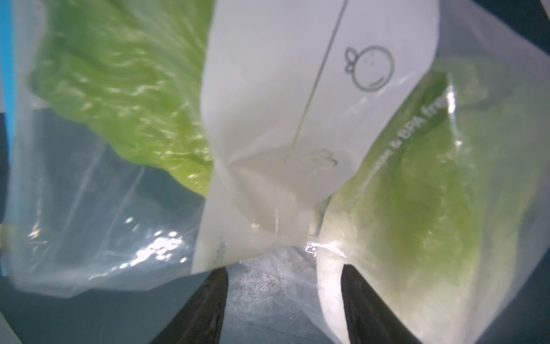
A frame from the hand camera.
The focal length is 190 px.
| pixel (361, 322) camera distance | 3.1 inches |
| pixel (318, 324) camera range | 7.9 inches |
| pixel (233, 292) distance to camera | 8.4 inches |
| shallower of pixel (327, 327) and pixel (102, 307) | pixel (327, 327) |
